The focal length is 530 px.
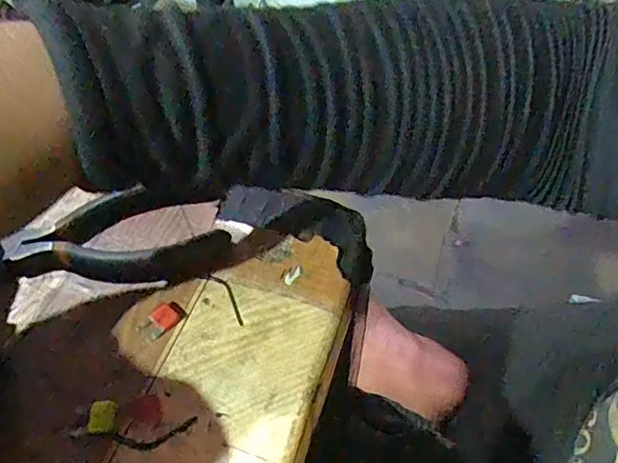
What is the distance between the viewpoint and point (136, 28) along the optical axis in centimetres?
163.8

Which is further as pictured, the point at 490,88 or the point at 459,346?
the point at 459,346

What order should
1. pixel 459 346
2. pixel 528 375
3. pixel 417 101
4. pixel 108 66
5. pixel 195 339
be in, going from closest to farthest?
pixel 417 101 → pixel 195 339 → pixel 528 375 → pixel 459 346 → pixel 108 66

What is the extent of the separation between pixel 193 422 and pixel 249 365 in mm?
31

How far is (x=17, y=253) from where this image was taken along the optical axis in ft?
0.785

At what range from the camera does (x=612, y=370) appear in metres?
0.421

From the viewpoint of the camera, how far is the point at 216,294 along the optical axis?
236 mm

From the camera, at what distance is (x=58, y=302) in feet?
0.768

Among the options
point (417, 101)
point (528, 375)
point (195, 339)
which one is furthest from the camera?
point (528, 375)

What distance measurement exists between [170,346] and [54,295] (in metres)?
0.062

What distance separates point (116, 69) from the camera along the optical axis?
5.749 ft

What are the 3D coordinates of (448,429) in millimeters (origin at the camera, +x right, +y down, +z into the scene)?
(118, 168, 451)

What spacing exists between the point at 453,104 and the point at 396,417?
32.1 cm

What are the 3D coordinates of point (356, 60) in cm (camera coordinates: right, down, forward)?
(1.7, -6.1, 18.9)

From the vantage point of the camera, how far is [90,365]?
21.6 cm

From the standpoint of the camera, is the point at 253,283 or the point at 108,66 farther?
the point at 108,66

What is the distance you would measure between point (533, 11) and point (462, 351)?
36.8 cm

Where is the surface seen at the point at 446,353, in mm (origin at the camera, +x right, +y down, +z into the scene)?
(129, 114, 498)

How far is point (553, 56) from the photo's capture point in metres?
0.212

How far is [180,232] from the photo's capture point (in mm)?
260

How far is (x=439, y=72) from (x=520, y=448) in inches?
13.68

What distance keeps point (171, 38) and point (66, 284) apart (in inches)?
60.57

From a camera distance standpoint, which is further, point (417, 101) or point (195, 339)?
point (195, 339)
